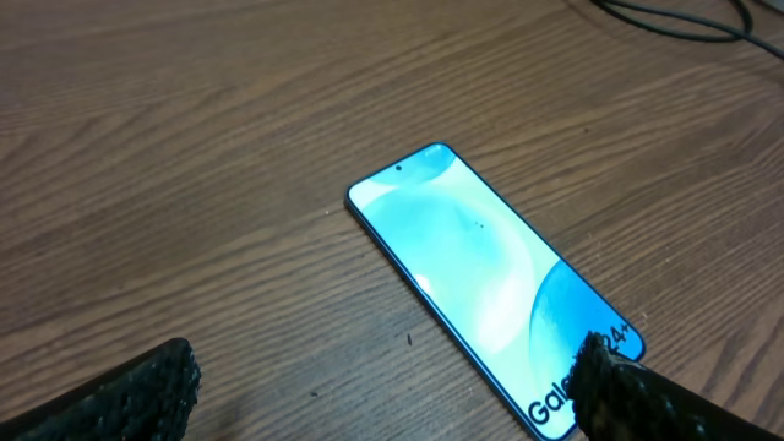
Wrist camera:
Along the gripper's pointing direction, the phone at column 510, row 299 lies ahead of the fingertips by 9 centimeters.
To grasp the phone at column 510, row 299, the jaws have to slide right.
